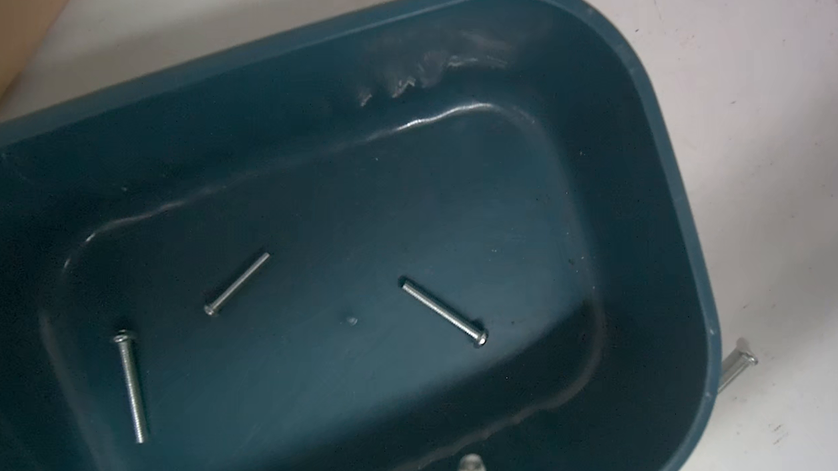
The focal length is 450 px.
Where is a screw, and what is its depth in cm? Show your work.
Location: (125, 339)
Edges: (123, 330), (136, 441)
Apparent span = √((136 - 123)² + (441 - 330)²) = 112 px
Actual span ≈ 4.3 cm
Distance = focal length · actual span / apparent span = 450 · 4.3 / 112 = 17.3 cm
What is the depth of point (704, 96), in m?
0.214
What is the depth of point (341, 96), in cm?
16.2
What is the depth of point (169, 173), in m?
0.167
